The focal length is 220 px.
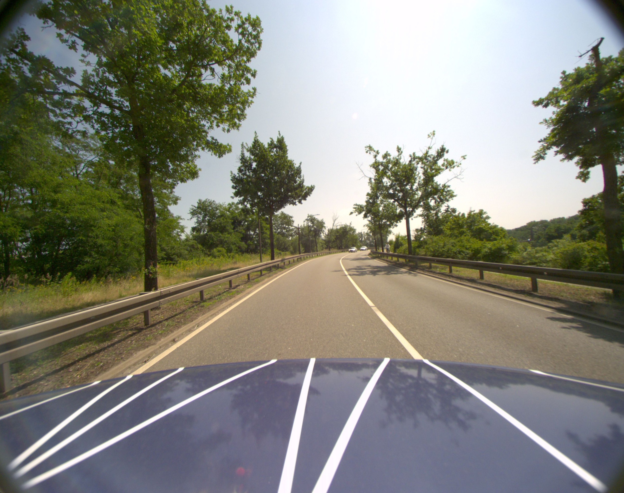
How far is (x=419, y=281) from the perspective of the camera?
973 centimetres

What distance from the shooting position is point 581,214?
12.1m

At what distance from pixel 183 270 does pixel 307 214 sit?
1040 inches

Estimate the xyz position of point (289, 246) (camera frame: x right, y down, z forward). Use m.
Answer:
(-6.05, -0.67, 56.33)

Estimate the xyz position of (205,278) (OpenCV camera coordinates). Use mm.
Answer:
(-6525, 1793, 13245)

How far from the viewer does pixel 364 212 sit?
30087mm

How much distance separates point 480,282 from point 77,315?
12970 mm

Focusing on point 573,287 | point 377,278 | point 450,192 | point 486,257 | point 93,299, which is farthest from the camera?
point 450,192

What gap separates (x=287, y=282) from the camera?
1039 cm

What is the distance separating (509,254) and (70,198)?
24.1m

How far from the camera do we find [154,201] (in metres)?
24.2

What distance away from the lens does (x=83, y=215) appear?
12.7 meters

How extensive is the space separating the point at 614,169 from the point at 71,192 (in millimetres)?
24795

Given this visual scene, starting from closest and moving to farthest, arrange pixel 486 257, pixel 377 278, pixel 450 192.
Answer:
pixel 377 278
pixel 486 257
pixel 450 192

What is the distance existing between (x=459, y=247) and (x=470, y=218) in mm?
5759

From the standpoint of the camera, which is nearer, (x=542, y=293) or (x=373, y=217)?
(x=542, y=293)

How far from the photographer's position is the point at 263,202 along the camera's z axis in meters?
18.1

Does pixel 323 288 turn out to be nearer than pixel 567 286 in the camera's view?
No

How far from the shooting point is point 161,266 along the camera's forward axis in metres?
17.8

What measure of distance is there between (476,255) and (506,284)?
7.63 meters

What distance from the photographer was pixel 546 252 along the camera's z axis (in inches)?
399

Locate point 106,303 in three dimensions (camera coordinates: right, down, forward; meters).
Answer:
(-7.08, 1.87, 7.51)
